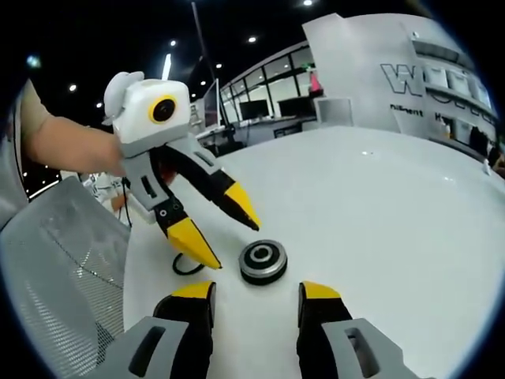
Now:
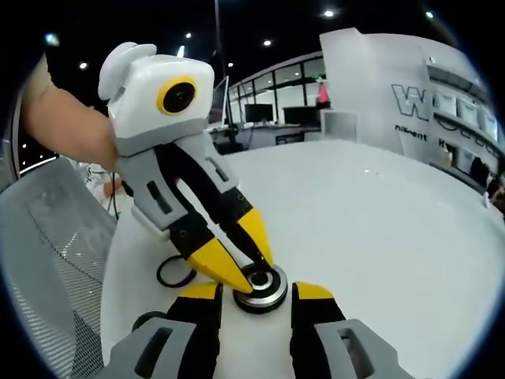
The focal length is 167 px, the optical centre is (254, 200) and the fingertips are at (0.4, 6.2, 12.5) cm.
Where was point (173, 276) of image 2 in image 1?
[187, 265]
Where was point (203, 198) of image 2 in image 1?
[197, 184]
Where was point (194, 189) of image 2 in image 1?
[189, 178]
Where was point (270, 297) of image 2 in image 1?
[271, 268]
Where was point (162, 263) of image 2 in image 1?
[176, 256]
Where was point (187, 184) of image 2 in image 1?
[183, 176]
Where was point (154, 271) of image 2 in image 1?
[169, 263]
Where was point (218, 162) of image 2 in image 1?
[204, 153]
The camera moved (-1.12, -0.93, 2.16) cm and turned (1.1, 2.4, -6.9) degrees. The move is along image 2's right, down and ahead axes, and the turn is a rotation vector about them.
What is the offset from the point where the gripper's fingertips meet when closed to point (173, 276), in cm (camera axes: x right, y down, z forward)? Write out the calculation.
In image 1: (187, 265)
Lens distortion: too large to triangulate
Estimated depth ≈ 13.9 cm
Right of the camera ≈ -7.9 cm
Down from the camera ≈ 7.5 cm
From the fingertips = (right, down, depth) − fingertips = (-7.9, 7.5, 13.9) − (0.4, 6.2, 12.5) = (-8.3, 1.3, 1.4) cm
Would the fingertips close on that exact spot? no
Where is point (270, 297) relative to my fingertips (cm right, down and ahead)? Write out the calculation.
In image 1: (271, 268)
Lens distortion: too large to triangulate
Estimated depth ≈ 10.2 cm
Right of the camera ≈ 1.1 cm
Down from the camera ≈ 6.8 cm
From the fingertips = (right, down, depth) − fingertips = (1.1, 6.8, 10.2) − (0.4, 6.2, 12.5) = (0.7, 0.6, -2.3) cm
Would the fingertips close on that exact spot? yes
